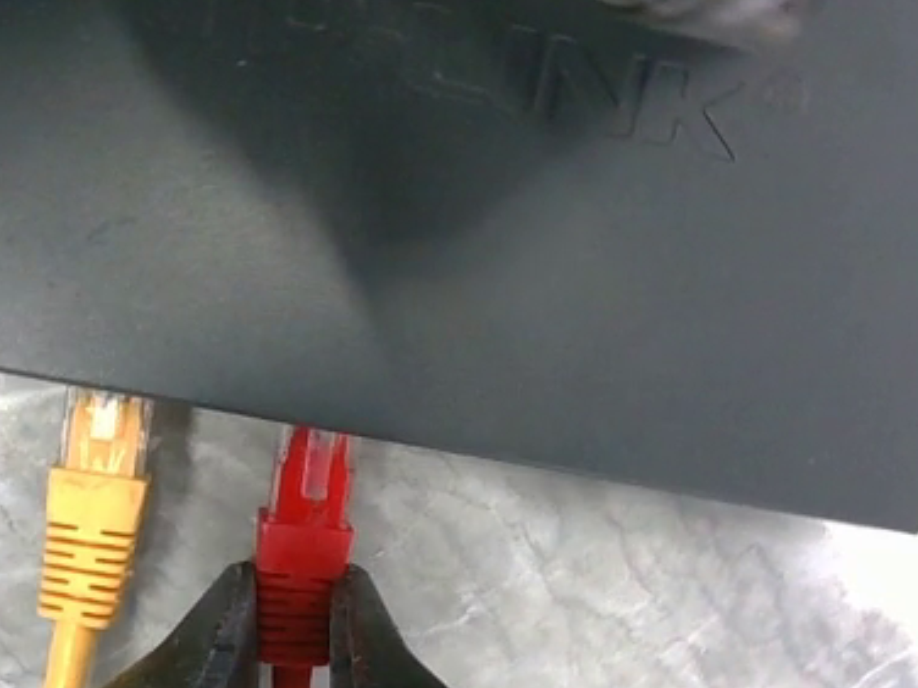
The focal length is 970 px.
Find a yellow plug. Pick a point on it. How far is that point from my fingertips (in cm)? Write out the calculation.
Where the fingertips would meet: at (294, 590), depth ≈ 14.9 cm
Yellow plug: at (96, 481), depth ≈ 13.1 cm
Forward = object depth - fingertip depth = 13.1 - 14.9 = -1.8 cm
Right of the fingertips ≈ -2.6 cm
Down from the fingertips ≈ -1.7 cm
Distance = √(forward² + right² + down²) = √((-1.8)² + (-2.6)² + (-1.7)²) = 3.6 cm
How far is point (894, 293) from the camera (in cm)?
12.9
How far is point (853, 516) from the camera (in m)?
0.133
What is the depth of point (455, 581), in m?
0.156
